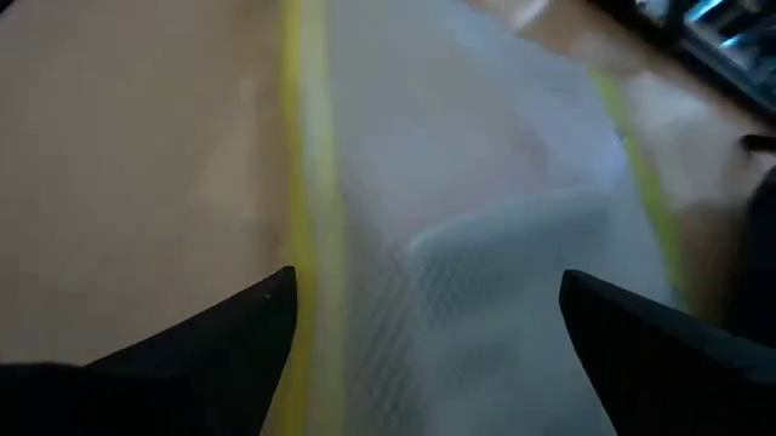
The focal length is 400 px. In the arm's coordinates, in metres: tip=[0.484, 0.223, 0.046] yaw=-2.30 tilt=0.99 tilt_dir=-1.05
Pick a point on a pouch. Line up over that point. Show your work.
Pouch: pixel (486, 242)
Spot straight below the gripper: (368, 328)
Offset right in the image ≈ 0.058 m
Offset up in the image ≈ 0.048 m
Image right, in the arm's axes = (cos(yaw), sin(yaw)) = (cos(-2.30), sin(-2.30)) = (-0.666, -0.746)
Image up, in the arm's axes = (-sin(yaw), cos(yaw)) = (0.746, -0.666)
Move = offset right * image right + offset up * image up = 0.058 * (-0.666, -0.746) + 0.048 * (0.746, -0.666) = (-0.003, -0.075) m
Goal = tip + move = (0.484, 0.223) + (-0.003, -0.075) = (0.481, 0.148) m
Length of the move = sqrt((-0.003)^2 + (-0.075)^2) = 0.075 m
Lined up to begin with (within 0.02 m)? 0.075 >= 0.02, so no
